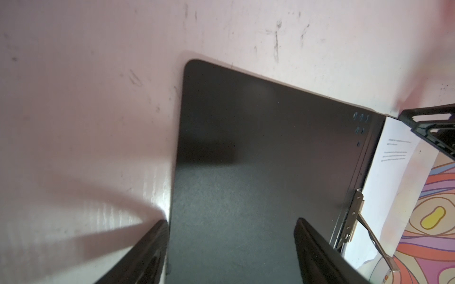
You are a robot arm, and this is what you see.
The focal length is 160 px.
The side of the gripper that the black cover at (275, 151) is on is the right.
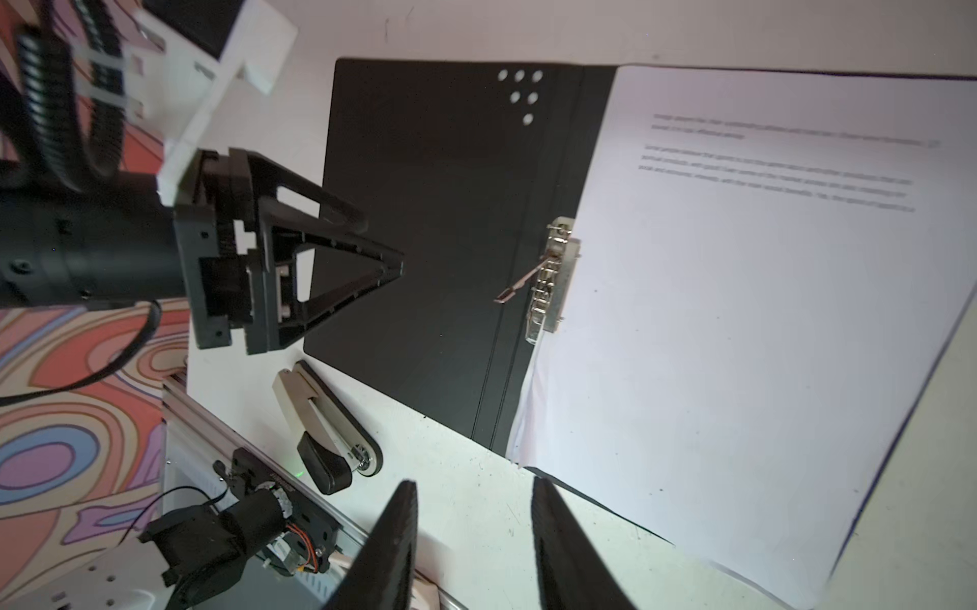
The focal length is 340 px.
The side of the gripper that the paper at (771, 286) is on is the right.
